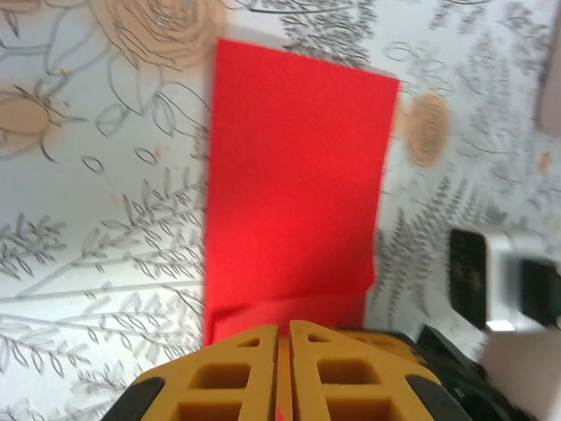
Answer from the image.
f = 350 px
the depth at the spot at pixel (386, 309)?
That's 207 mm.
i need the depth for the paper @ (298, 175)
144 mm or so.
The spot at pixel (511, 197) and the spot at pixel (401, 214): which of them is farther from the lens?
The spot at pixel (511, 197) is further away.
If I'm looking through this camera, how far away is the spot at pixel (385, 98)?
Depth: 164 mm.
